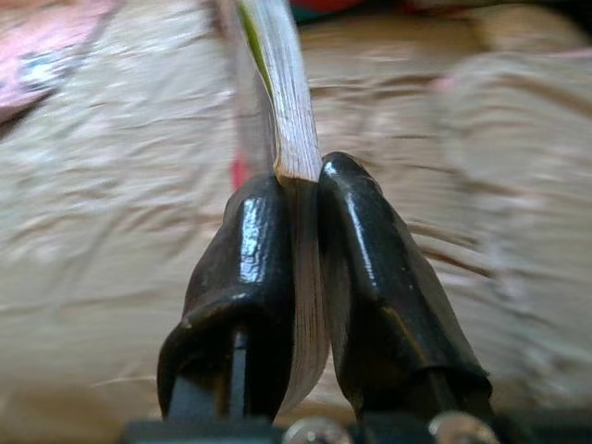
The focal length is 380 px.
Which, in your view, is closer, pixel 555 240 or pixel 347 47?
pixel 555 240

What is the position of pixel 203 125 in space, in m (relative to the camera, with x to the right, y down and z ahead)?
(-0.166, -0.176, 0.692)

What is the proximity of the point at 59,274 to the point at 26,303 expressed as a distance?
0.049 metres

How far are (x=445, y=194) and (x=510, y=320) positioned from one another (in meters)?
0.200

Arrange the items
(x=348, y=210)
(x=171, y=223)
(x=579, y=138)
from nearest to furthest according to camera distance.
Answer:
1. (x=348, y=210)
2. (x=579, y=138)
3. (x=171, y=223)

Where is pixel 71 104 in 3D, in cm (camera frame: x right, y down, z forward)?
(-46.9, -24.3, 78.1)

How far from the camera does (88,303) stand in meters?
0.460

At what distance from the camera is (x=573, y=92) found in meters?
0.471

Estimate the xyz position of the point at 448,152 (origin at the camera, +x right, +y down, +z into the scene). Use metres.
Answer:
(0.245, -0.105, 0.574)

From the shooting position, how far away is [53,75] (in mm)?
834

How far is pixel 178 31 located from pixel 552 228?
3.102 feet

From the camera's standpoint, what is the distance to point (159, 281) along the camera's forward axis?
47.3 cm

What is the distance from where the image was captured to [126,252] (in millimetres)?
508

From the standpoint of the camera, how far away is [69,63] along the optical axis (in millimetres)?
868

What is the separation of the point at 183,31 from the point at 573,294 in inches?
38.82

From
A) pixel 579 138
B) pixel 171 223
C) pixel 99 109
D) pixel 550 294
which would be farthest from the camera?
pixel 99 109

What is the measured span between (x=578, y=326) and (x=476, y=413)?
32.9 cm

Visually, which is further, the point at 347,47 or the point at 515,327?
the point at 347,47

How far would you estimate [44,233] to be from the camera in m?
0.542

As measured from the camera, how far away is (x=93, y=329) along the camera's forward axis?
0.438 m

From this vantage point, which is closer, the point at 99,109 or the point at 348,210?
the point at 348,210

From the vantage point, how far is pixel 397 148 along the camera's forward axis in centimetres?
60.6

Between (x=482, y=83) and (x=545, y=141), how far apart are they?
5.79 inches
